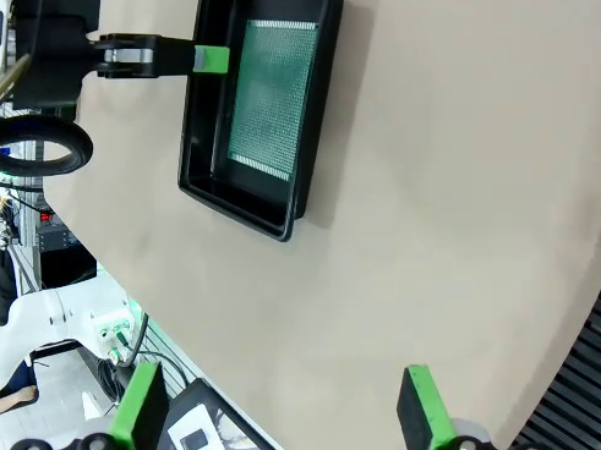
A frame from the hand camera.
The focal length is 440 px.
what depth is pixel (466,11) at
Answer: 22.0cm
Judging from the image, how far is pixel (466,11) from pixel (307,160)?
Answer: 14.6cm
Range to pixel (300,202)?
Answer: 30.7cm
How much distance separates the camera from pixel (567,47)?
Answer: 18.5cm
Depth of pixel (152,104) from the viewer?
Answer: 46.3cm
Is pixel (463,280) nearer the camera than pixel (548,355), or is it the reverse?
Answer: pixel (548,355)
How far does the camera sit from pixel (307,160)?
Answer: 30.2cm
